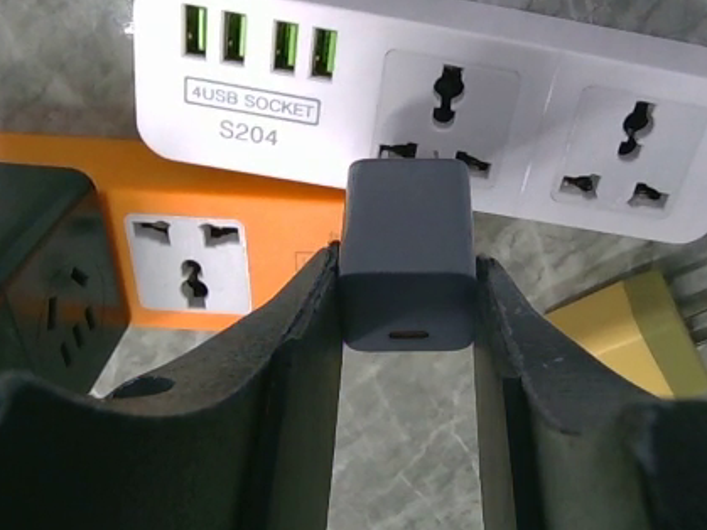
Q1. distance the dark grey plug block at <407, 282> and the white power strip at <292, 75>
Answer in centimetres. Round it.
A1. ~7 centimetres

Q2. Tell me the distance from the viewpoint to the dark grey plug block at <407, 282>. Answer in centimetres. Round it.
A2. Estimated at 13 centimetres.

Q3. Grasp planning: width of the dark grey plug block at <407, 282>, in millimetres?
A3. Close to 26 millimetres.

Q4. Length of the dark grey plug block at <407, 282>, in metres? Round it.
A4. Approximately 0.04 metres.

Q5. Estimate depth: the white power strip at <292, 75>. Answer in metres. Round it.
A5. 0.16 metres.

